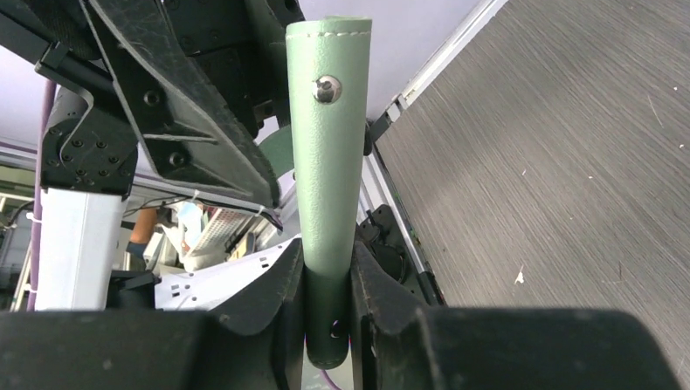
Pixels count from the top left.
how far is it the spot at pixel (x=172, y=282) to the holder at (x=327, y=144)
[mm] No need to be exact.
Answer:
about 404 millimeters
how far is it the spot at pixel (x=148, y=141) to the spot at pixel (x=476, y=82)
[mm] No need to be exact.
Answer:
about 467 millimeters
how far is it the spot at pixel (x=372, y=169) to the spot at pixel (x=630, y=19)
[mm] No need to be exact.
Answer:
about 380 millimeters
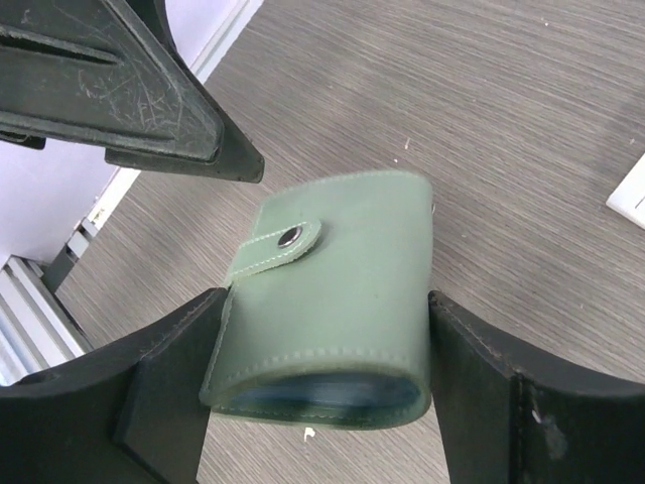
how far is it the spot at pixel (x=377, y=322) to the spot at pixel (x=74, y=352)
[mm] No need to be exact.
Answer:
about 438 millimeters
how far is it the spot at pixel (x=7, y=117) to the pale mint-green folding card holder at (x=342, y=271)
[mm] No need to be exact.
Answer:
about 98 millimeters
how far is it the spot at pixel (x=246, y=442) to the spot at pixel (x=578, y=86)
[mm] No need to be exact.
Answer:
about 381 millimeters
